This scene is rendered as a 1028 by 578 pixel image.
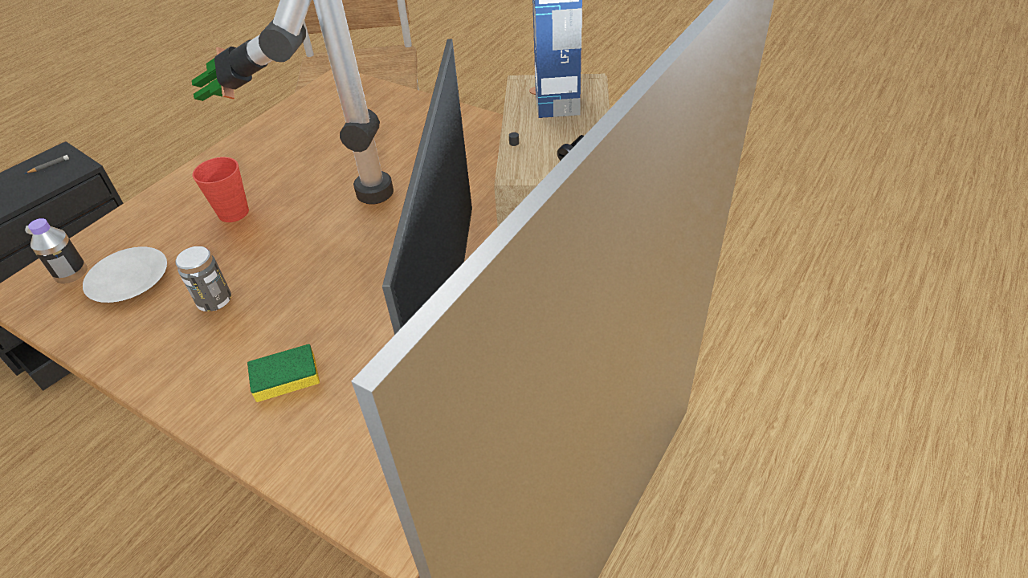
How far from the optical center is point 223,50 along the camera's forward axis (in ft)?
4.188

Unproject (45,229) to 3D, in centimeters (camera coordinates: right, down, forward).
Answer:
(-83.7, -10.5, 125.7)

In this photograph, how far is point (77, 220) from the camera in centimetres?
218.3

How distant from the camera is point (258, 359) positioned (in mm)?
1126

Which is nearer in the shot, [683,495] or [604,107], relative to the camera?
[604,107]

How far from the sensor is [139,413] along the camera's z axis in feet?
3.624

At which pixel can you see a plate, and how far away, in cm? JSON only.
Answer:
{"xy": [124, 274], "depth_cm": 132.3}

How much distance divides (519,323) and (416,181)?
0.203m

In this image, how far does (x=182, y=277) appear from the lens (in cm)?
118.9

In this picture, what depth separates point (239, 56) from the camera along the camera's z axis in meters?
1.243

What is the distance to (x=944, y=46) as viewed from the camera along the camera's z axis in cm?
345.2

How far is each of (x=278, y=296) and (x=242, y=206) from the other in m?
0.266

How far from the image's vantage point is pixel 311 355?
44.35 inches

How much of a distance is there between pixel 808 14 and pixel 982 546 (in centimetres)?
296.5

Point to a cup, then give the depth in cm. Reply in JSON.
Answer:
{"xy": [222, 191], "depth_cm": 136.2}

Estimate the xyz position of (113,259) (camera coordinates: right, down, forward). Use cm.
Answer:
(-76.4, -5.6, 134.3)

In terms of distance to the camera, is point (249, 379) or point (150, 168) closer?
point (249, 379)

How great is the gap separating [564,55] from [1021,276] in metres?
2.038

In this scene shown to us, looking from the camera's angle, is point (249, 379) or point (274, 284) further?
point (274, 284)
